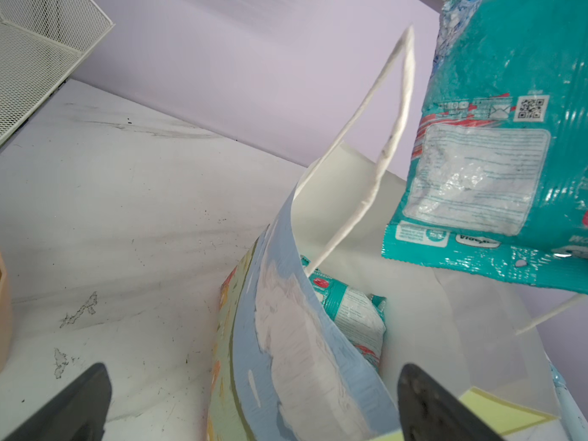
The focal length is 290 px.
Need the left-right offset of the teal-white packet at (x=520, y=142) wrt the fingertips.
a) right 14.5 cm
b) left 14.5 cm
a
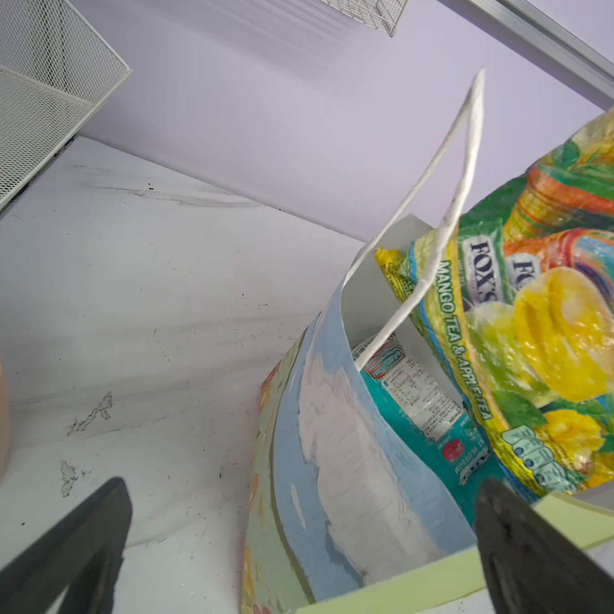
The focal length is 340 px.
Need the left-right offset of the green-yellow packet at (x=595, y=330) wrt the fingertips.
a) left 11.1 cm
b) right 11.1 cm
b
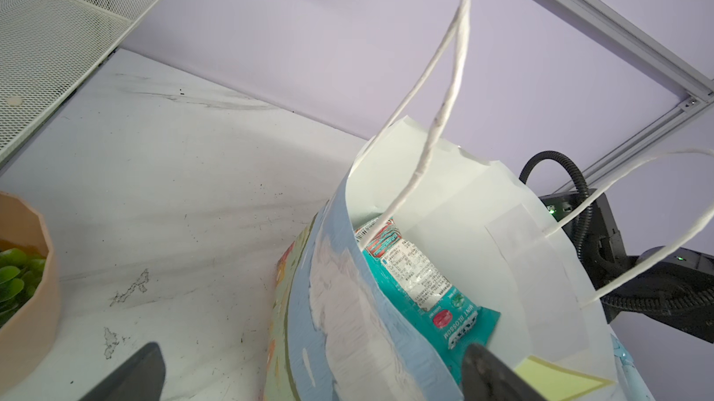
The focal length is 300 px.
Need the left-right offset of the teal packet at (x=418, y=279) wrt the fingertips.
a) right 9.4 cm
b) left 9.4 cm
a
